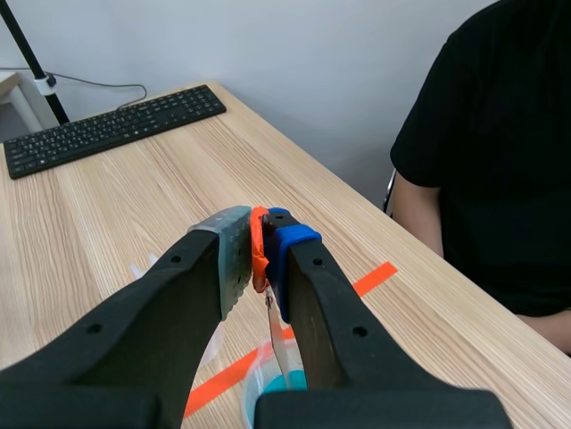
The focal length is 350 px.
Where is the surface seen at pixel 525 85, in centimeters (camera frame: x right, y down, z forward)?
(29.7, -16.1, 43.5)

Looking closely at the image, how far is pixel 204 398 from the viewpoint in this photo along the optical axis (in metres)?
0.36

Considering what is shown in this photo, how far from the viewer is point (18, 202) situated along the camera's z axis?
1.861 ft

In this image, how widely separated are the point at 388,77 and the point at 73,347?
2.864 ft

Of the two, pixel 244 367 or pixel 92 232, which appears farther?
pixel 92 232

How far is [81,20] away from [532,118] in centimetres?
91.5

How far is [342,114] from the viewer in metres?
0.90

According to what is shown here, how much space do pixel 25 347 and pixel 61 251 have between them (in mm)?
141

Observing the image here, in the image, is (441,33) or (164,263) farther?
(441,33)

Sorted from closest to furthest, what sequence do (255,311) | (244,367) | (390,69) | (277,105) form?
(244,367)
(255,311)
(390,69)
(277,105)

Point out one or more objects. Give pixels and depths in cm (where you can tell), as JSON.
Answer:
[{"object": "plate", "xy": [277, 347]}, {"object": "blue liquid", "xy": [284, 387]}, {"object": "keyboard", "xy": [108, 130], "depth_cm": 69.1}]

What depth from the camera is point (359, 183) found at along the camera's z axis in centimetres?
105.5

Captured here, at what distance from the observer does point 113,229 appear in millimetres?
524

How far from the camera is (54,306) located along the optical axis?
1.425 ft

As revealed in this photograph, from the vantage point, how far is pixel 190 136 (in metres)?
0.69

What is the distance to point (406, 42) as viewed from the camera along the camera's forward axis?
2.495ft

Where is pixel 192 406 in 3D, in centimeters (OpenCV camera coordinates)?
(-10.1, 19.7, 35.3)

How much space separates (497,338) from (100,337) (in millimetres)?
449
